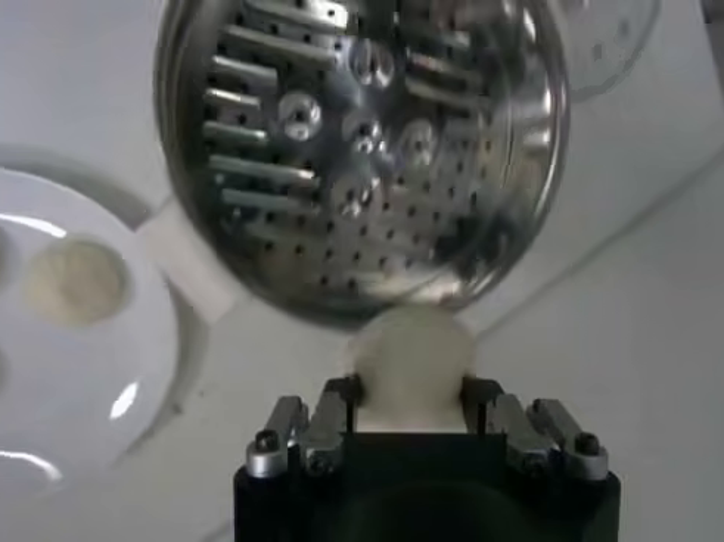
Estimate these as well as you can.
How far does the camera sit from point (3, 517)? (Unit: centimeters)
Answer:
50.9 cm
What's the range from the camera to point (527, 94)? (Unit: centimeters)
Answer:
37.8 cm
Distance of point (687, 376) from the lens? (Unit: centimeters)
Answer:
56.0 cm
